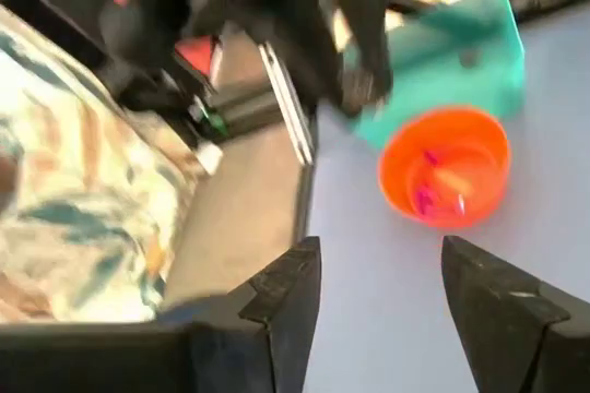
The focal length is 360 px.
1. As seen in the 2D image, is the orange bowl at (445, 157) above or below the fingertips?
Above.
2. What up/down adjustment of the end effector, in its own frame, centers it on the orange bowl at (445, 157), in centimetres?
Down: 3.6 centimetres.
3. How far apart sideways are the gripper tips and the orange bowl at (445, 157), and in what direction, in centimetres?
Right: 9.1 centimetres.
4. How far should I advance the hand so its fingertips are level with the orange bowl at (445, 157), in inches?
10.2 inches.
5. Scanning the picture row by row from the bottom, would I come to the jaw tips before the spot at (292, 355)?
No.
